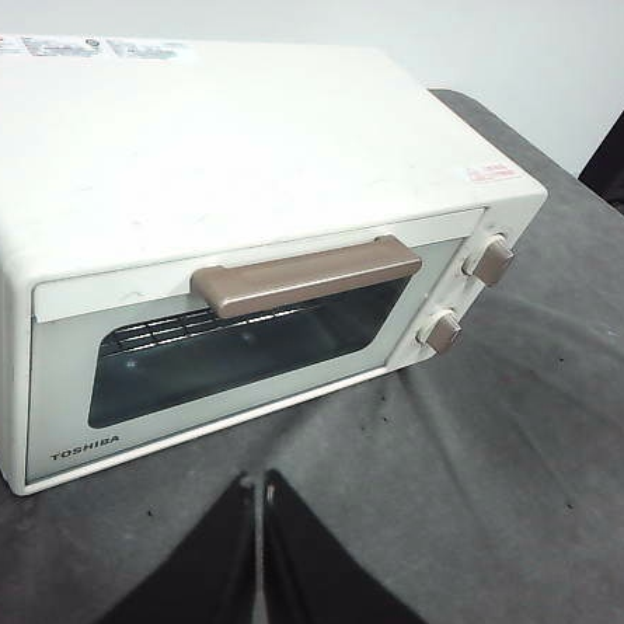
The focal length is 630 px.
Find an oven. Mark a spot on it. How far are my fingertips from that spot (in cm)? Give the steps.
Where the fingertips would meet: pixel (265, 490), depth: about 12.3 cm
Oven: pixel (223, 239), depth: about 30.2 cm
Ahead = object depth - fingertip depth = 30.2 - 12.3 = 17.9 cm
Right of the fingertips: about -1.8 cm
Down from the fingertips: about -7.6 cm
Total distance = sqrt(ahead^2 + right^2 + down^2) = sqrt(17.9^2 + (-1.8)^2 + (-7.6)^2) = 19.5 cm
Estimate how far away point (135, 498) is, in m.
0.422
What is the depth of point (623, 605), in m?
0.470
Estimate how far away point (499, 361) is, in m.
0.629
